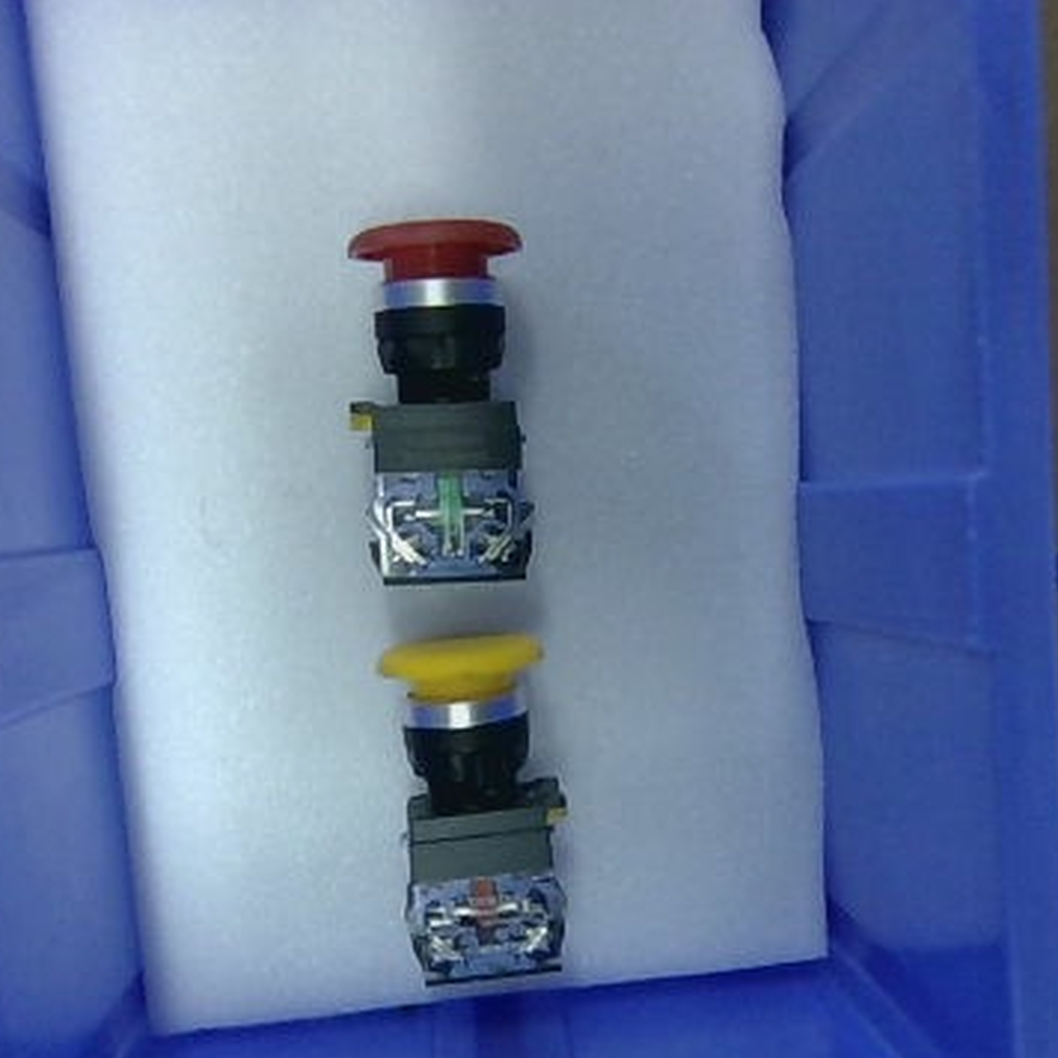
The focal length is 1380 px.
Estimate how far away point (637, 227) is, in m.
0.32
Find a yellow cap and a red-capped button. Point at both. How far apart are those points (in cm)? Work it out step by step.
Yellow cap: pixel (468, 667), depth ≈ 30.6 cm
Red-capped button: pixel (414, 248), depth ≈ 29.2 cm
Offset in the image plane ≈ 8.9 cm
Depth offset = 30.6 - 29.2 = 1.4 cm
Straight-line distance = √(offset in the image plane² + depth offset²) = √(8.9² + 1.4²) = 9.0 cm
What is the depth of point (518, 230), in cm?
32.4
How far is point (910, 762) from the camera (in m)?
0.28
